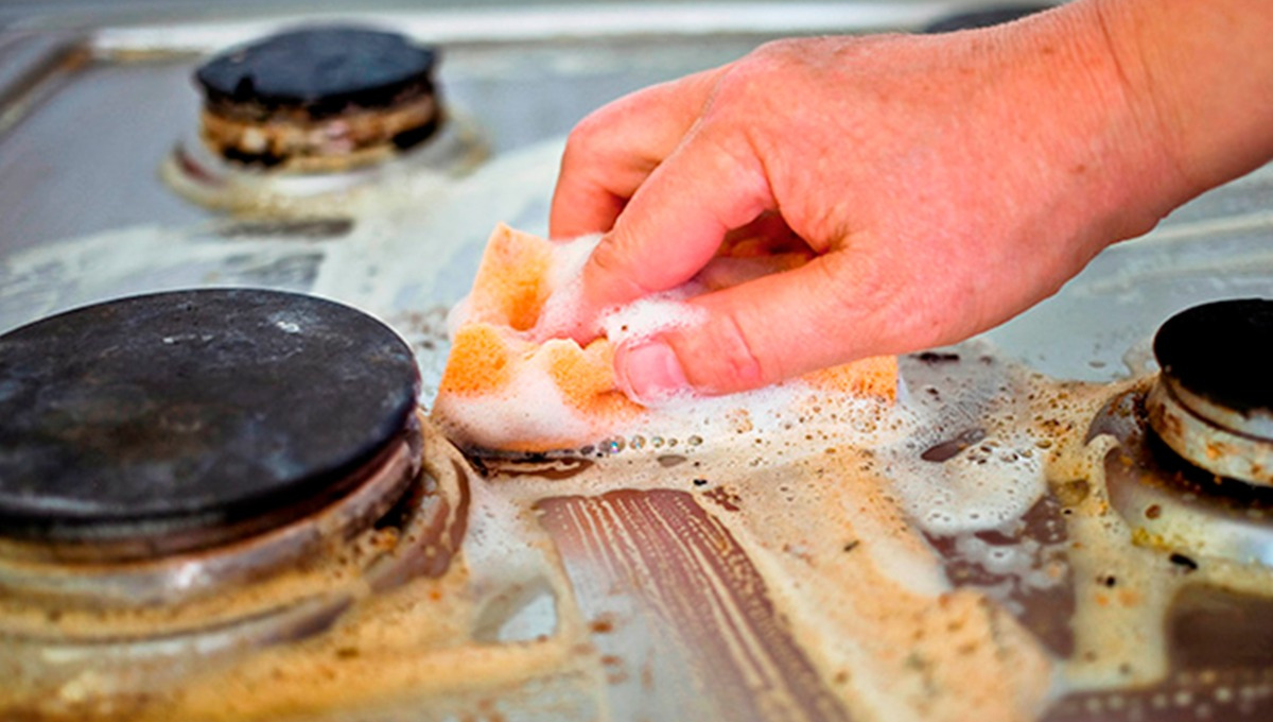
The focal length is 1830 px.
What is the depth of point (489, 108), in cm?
66.6
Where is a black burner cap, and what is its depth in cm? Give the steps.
Location: (319, 70)
Edges: (195, 75), (434, 59)
Size in the image = sqrt((434 - 195)**2 + (75 - 59)**2) = 240 px
Actual size ~ 7.9 cm
Distance from the camera = focal length * actual size / size in the image = 1830 * 7.9 / 240 = 60.2 cm
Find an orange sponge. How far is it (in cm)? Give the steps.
Location: (564, 371)
Edges: (453, 356), (896, 378)
Size in the image = sqrt((896 - 453)**2 + (378 - 356)**2) = 444 px
Actual size ~ 10.4 cm
Distance from the camera = focal length * actual size / size in the image = 1830 * 10.4 / 444 = 42.9 cm
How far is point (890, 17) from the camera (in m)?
0.71
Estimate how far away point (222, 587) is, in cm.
36.7
